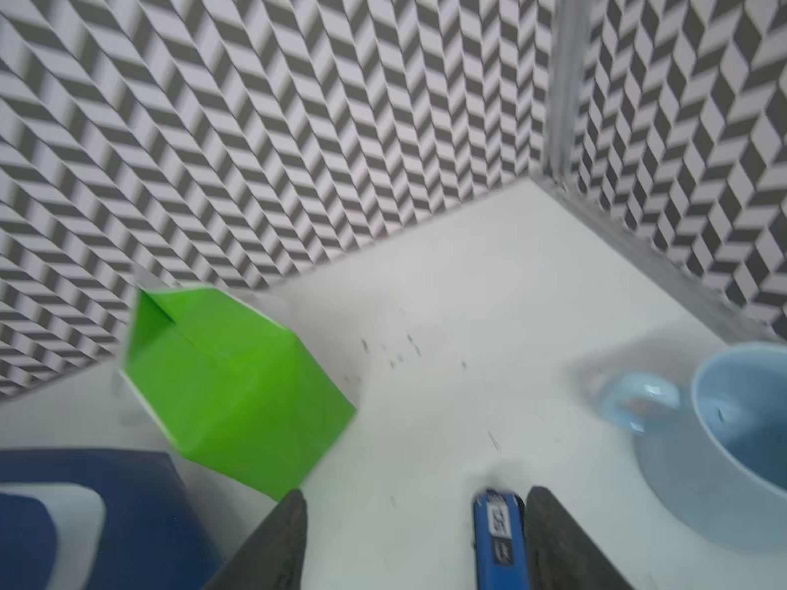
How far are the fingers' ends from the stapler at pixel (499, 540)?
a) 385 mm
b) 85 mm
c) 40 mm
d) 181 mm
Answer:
d
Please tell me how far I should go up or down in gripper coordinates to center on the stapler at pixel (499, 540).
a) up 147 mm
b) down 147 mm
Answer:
b
